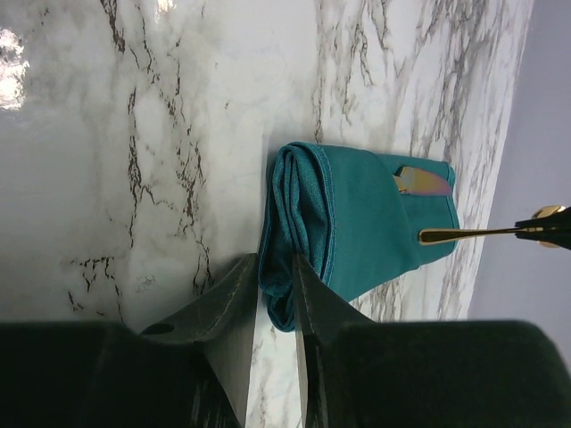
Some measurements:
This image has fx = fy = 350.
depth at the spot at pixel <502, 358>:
3.2 cm
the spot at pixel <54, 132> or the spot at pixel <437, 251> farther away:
the spot at pixel <437, 251>
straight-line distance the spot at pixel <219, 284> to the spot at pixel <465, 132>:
36.4 cm
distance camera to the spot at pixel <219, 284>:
10.7 cm
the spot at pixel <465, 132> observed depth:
37.9 cm
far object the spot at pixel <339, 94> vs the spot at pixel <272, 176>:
the spot at pixel <339, 94>
